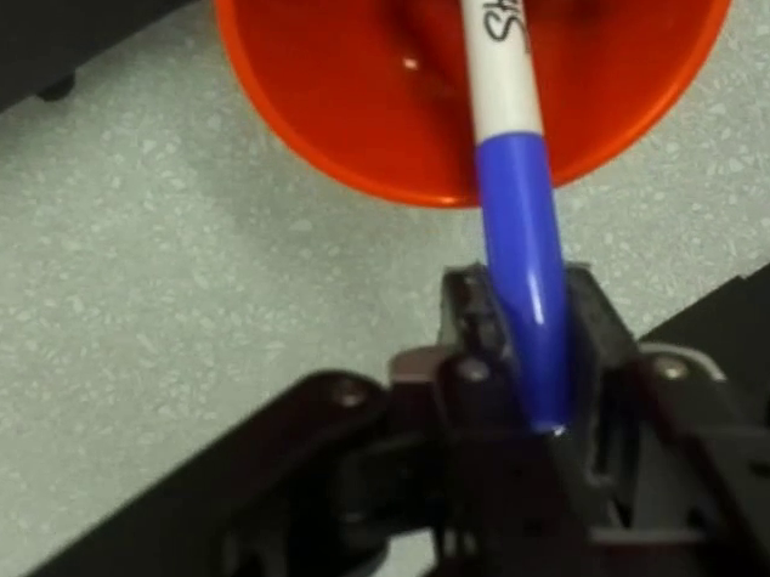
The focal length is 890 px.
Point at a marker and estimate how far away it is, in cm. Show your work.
Pixel: (507, 111)
Edges: (472, 108), (537, 99)
Span in the image = sqrt((537 - 472)^2 + (108 - 99)^2) = 66 px
Actual span: about 1.2 cm
Depth = focal length * actual span / span in the image = 890 * 1.2 / 66 = 16.2 cm
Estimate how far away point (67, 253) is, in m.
0.285
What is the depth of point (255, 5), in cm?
16.4
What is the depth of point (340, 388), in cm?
12.0
